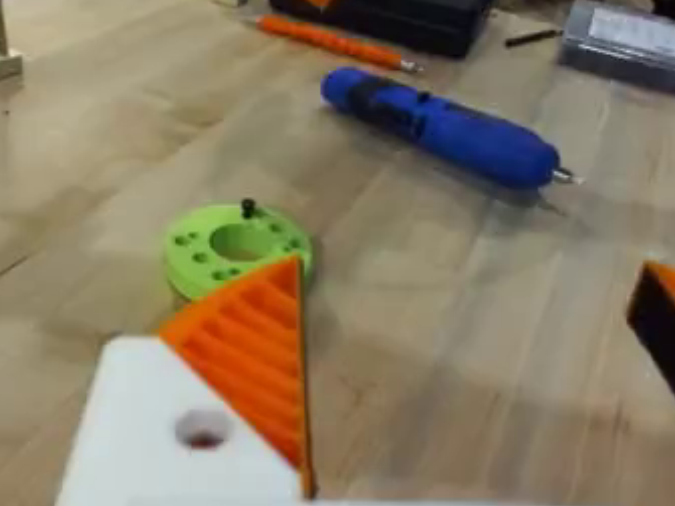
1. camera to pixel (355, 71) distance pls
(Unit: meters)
0.627
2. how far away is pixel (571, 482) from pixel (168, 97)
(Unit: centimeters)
43.3
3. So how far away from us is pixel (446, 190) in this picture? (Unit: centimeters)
56.2
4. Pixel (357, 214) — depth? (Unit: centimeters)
51.7
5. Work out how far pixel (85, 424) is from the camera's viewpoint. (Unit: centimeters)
12.8
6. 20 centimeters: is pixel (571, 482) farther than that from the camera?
yes
